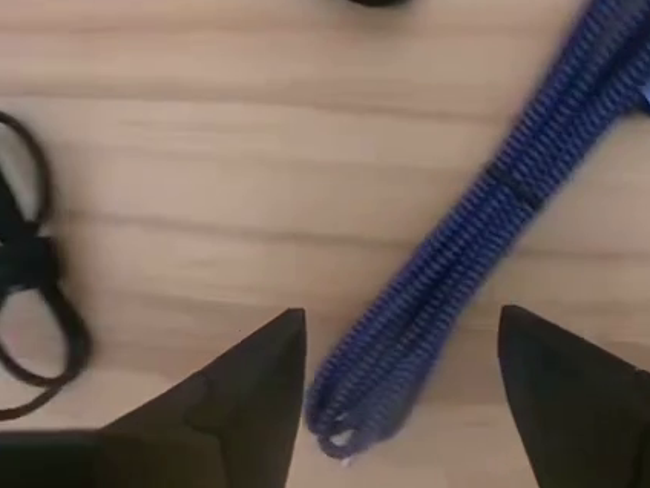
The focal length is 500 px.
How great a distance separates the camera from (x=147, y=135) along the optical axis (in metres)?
0.160

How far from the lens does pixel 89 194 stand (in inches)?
6.55

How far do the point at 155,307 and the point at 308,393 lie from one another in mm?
59

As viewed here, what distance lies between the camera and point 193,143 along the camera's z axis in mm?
158

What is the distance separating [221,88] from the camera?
0.506ft

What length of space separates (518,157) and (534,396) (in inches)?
2.76

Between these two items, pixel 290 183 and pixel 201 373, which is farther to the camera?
pixel 290 183

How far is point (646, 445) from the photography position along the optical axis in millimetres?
58

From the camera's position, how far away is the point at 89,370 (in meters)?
0.175

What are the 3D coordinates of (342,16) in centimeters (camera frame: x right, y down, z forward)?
(0.5, -6.7, 14.5)

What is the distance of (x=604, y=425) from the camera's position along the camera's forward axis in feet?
0.218

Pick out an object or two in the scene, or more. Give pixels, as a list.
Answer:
- blue cable (532, 194)

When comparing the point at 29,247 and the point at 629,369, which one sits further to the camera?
the point at 29,247

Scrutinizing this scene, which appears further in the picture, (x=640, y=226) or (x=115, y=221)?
(x=115, y=221)

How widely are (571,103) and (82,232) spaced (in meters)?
0.154

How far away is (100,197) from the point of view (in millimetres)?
166

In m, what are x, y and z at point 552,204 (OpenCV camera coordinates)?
(0.067, -0.011, 0.140)

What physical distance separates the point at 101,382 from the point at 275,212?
0.086 meters
